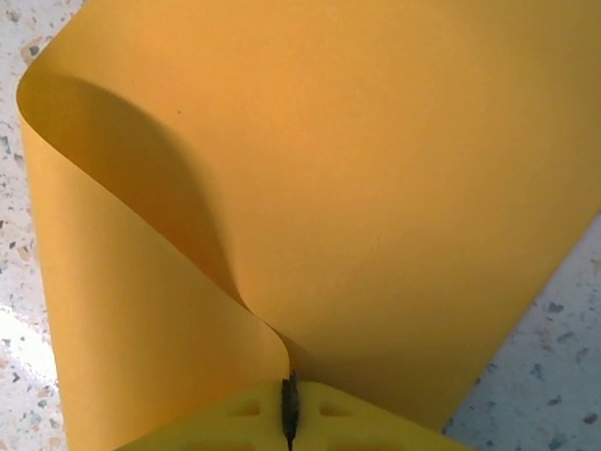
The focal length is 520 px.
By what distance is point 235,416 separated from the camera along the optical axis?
7.6 centimetres

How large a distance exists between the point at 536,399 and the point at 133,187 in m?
0.082

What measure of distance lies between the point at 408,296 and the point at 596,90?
0.048 metres

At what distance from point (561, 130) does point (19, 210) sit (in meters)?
0.101

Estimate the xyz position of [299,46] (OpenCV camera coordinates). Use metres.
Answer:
(0.000, -0.033, 0.095)

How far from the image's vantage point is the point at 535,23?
90 mm

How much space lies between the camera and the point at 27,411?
0.100 meters

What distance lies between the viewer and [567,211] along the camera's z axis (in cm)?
9.1

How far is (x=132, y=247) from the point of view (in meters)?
0.091

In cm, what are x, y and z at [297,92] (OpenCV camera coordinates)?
(-0.1, -2.4, 9.4)

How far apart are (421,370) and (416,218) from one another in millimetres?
27

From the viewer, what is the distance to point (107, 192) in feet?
0.299

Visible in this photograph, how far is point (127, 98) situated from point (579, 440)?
103 mm

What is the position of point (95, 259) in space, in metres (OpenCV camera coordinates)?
(-0.036, 0.006, 0.090)

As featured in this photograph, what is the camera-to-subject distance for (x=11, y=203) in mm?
100

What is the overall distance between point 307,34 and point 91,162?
46 mm

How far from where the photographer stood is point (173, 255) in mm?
93

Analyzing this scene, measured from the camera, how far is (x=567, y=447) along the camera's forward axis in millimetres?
93
